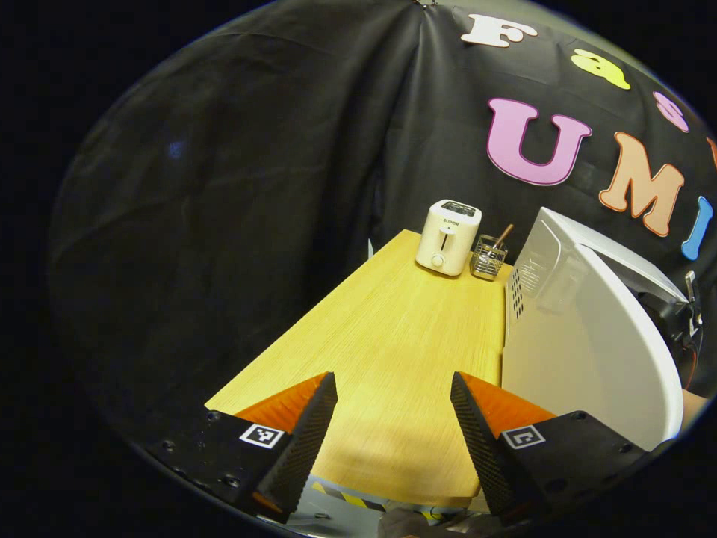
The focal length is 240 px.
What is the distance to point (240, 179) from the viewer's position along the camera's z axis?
352 mm

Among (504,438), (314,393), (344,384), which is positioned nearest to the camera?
(504,438)

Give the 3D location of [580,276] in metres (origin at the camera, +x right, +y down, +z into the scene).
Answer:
(0.240, 0.008, 0.177)

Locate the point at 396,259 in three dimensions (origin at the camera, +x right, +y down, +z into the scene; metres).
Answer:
(0.094, -0.027, 0.595)

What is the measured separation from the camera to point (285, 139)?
1.245 feet

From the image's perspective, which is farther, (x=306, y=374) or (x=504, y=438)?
(x=306, y=374)

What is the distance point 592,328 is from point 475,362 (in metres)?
0.23

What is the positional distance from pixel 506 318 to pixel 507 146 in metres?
0.57

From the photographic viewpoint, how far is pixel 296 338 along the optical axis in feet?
1.10

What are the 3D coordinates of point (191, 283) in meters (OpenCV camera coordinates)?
(-0.297, 0.026, 0.344)

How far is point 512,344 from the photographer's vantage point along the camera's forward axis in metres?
0.30

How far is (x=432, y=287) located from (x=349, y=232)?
0.41 meters

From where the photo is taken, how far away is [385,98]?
55.1 centimetres

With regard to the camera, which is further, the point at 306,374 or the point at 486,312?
the point at 486,312

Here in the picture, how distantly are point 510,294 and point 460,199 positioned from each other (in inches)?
15.95

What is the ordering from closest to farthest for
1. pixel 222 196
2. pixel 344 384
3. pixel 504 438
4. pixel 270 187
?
pixel 504 438 → pixel 344 384 → pixel 222 196 → pixel 270 187

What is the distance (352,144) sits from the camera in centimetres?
59.6

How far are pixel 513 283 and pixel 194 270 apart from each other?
0.64 m

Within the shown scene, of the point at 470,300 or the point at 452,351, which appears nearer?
the point at 452,351

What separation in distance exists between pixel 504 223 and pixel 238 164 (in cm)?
73.1

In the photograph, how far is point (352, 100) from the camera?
503mm

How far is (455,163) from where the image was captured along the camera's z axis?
2.086ft

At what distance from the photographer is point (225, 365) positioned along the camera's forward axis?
1.461ft
